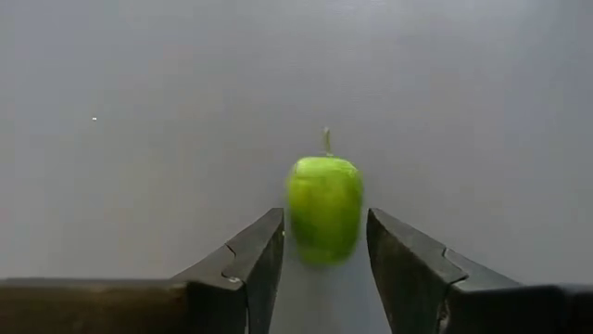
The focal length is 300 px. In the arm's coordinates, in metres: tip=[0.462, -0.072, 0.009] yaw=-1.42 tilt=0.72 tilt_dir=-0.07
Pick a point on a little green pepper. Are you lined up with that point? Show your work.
Little green pepper: at (323, 206)
Going straight down, the gripper lands at: (326, 222)
Error right in the image ~ -0.001 m
Error up in the image ~ 0.005 m
Image right, in the arm's axes = (cos(yaw), sin(yaw)) = (cos(-1.42), sin(-1.42)) = (0.150, -0.989)
Image up, in the arm's axes = (-sin(yaw), cos(yaw)) = (0.989, 0.150)
Move = error right * image right + error up * image up = -0.001 * (0.150, -0.989) + 0.005 * (0.989, 0.150) = (0.005, 0.002) m
Goal = tip + move = (0.462, -0.072) + (0.005, 0.002) = (0.467, -0.070) m
Length of the move = sqrt(0.005**2 + 0.002**2) = 0.005 m
Lined up (within 0.02 m)? 0.005 < 0.02, so yes
